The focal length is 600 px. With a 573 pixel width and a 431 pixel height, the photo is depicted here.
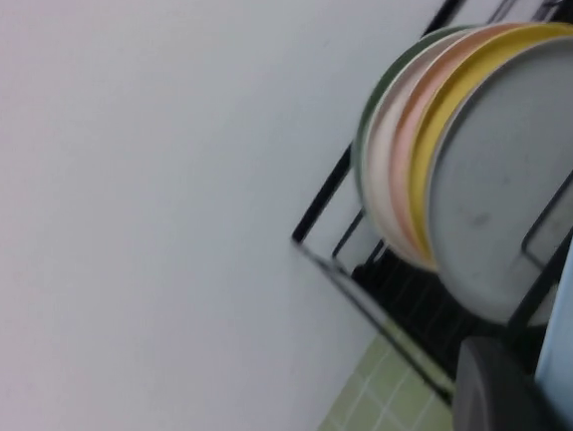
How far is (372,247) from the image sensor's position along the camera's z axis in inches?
26.79

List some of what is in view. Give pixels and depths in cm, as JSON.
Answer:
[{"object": "rack", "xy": [324, 199], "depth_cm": 62.5}]

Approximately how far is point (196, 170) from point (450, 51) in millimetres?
254

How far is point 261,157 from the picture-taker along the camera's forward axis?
1.924 ft

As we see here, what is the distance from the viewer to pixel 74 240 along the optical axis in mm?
539

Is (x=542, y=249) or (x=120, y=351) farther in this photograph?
(x=120, y=351)

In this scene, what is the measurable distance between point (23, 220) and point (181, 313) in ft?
0.56

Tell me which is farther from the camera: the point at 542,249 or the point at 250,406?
the point at 250,406

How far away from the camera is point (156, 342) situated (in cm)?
59.5

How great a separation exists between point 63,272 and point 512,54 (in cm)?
40.7

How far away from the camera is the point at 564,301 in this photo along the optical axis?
106mm

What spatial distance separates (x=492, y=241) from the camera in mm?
427

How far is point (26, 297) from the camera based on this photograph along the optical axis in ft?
1.76

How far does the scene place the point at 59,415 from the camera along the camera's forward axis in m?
0.57

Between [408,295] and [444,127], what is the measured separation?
29.1 centimetres

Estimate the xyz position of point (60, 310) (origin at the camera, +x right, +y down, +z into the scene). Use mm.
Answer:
(-205, 87, 551)

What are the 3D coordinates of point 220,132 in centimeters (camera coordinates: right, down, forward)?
(-6.1, -7.7, 56.3)
